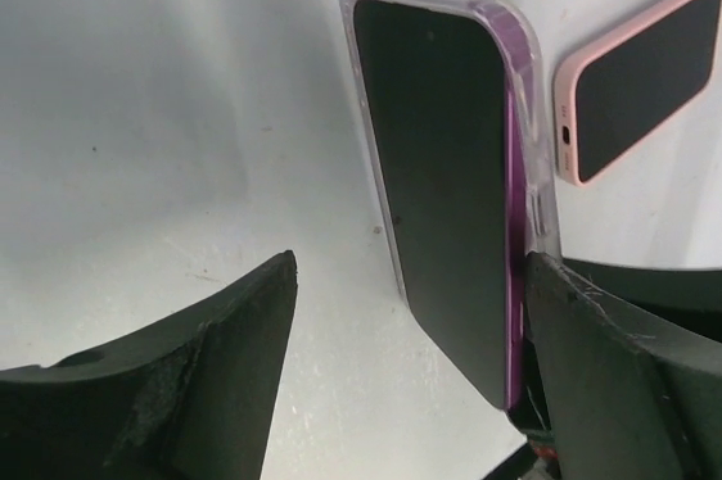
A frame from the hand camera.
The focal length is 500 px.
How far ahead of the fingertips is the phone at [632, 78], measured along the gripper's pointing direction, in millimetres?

144

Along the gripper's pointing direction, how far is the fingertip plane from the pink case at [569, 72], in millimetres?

122

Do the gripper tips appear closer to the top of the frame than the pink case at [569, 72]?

no

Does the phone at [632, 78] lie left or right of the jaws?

right

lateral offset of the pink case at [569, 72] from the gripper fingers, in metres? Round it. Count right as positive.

0.08

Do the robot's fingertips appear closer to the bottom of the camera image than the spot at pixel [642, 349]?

no

